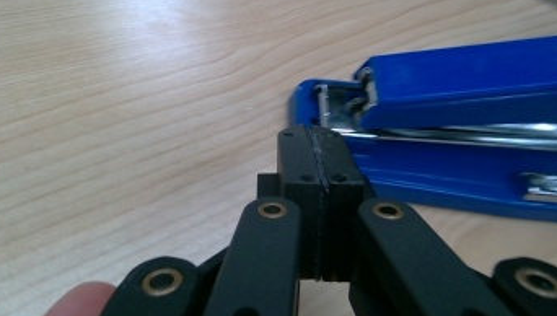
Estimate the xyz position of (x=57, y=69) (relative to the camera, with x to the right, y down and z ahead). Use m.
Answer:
(-0.091, -0.036, 0.141)

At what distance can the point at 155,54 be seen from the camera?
0.155 meters

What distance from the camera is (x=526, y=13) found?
8.88 inches

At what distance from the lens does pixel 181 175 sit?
0.407 feet

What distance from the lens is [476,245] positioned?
0.127 meters

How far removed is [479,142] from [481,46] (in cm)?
3.3

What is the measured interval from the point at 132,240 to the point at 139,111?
0.172 ft

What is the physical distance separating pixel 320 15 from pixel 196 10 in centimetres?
6.6

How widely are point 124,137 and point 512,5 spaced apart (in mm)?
250

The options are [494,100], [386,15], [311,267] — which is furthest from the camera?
[386,15]

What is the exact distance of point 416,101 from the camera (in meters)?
0.109

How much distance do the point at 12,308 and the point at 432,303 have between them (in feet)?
0.344

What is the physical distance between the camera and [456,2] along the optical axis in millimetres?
220

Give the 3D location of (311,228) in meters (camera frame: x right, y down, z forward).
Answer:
(0.007, 0.015, 0.077)

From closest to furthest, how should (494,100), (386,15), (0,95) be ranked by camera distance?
1. (494,100)
2. (0,95)
3. (386,15)

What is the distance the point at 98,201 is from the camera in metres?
0.114

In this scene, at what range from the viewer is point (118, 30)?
0.159 metres

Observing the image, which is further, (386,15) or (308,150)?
(386,15)

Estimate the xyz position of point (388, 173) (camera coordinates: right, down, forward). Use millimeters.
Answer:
(38, 5, 124)

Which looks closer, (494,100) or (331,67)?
(494,100)

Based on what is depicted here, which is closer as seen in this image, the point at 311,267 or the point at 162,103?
the point at 311,267

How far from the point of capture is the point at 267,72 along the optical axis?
15.9 cm

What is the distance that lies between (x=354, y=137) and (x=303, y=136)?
0.112 ft
